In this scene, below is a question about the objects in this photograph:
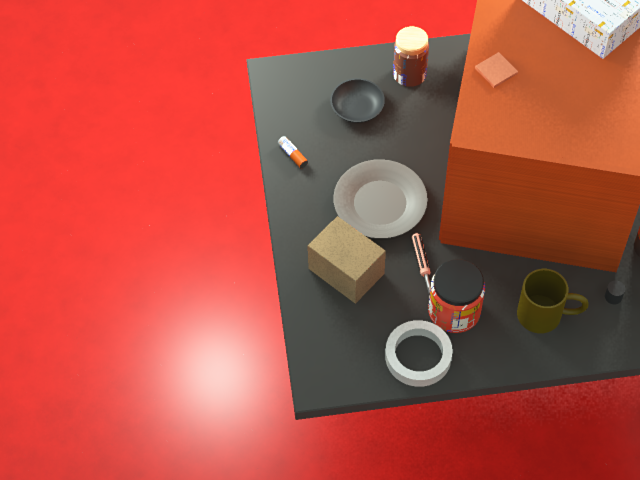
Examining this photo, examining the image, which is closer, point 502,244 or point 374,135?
point 502,244

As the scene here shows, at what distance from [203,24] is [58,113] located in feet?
1.381

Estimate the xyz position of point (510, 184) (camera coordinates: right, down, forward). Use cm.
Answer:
(29.2, -8.5, 210.4)

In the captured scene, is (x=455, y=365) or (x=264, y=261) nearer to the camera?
(x=455, y=365)

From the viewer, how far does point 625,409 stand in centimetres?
279.8

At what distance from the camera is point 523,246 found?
7.372ft

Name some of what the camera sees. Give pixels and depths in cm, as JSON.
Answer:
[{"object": "tile", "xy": [496, 70], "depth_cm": 211.7}]

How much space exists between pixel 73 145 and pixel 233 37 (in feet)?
1.564

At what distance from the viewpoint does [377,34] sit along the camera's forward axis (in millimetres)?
3315

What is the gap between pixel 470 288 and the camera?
83.78 inches

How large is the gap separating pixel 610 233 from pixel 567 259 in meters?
0.112

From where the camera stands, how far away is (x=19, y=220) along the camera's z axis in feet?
10.020

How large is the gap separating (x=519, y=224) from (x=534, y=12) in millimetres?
338

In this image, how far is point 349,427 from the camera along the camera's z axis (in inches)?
109.67

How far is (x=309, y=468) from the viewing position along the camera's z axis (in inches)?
107.91

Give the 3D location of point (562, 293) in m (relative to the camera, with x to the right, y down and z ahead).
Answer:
(0.384, 0.085, 2.177)

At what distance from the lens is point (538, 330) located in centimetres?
219.2

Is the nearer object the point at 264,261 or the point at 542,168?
the point at 542,168
